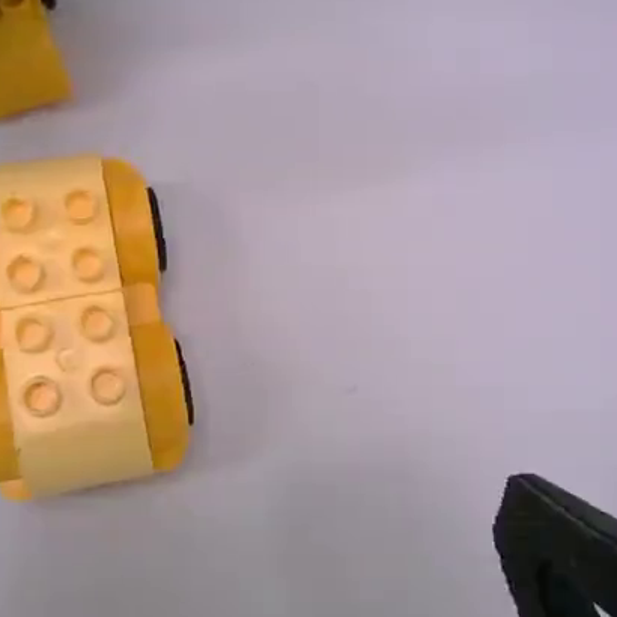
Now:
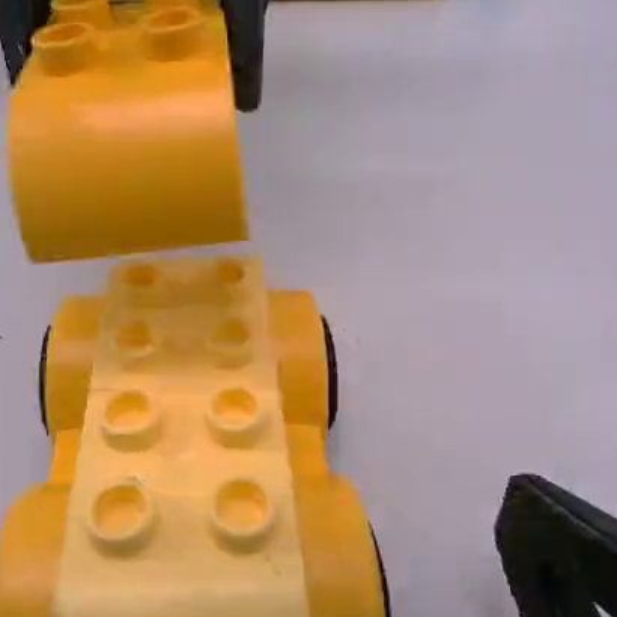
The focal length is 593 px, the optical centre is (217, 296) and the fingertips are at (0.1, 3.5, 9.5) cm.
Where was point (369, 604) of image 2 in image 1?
[176, 394]
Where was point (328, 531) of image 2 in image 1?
[154, 357]
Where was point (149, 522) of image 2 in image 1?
[56, 400]
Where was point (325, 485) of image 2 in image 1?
[155, 327]
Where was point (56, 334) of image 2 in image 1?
out of view
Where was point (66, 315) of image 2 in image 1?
out of view
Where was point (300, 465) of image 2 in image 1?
[140, 322]
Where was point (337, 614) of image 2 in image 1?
[161, 408]
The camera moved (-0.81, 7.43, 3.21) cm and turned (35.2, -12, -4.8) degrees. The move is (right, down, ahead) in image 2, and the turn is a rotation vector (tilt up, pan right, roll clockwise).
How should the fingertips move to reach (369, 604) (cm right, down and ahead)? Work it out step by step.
Same point in image 1: (176, 394)
Lens distortion: small
With the camera's turn undone = (176, 394) rotated by (-35.2, 12, 4.8) degrees = (282, 884)
Parallax in y = 884 - 604 = 280 px
Pixels from centre = 884 - 296 = 588 px
Depth = (focal length * move down - pixels from centre * move ahead) / parallax = (593 * 7.43 - 588 * 3.21) / 280 = (4405.99 - 1887.48) / 280 = 2518.51 / 280 = 9.0 cm
Right of the camera = (x - centre x) * depth / focal length = (369 - 217) * 9.0 / 593 = 2.3 cm
Down from the camera = (y - centre y) * depth / focal length = (604 - 296) * 9.0 / 593 = 4.7 cm
From the fingertips = (right, down, depth) - fingertips = (2.3, 4.7, 9.0) - (0.1, 3.5, 9.5) = (2.2, 1.2, -0.5) cm
Between the fingers? maybe
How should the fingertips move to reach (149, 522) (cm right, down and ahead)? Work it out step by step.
Same point in image 1: (56, 400)
Lens distortion: small
With the camera's turn undone = (56, 400) rotated by (-35.2, 12, 4.8) degrees = (124, 858)
Parallax in y = 858 - 522 = 336 px
Pixels from centre = 858 - 296 = 562 px
Depth = (focal length * move down - pixels from centre * move ahead) / parallax = (593 * 7.43 - 562 * 3.21) / 336 = (4405.99 - 1804.02) / 336 = 2601.97 / 336 = 7.7 cm
Right of the camera = (x - centre x) * depth / focal length = (149 - 217) * 7.7 / 593 = -0.9 cm
Down from the camera = (y - centre y) * depth / focal length = (522 - 296) * 7.7 / 593 = 2.9 cm
From the fingertips = (right, down, depth) - fingertips = (-0.9, 2.9, 7.7) - (0.1, 3.5, 9.5) = (-1.0, -0.6, -1.8) cm
Between the fingers? maybe
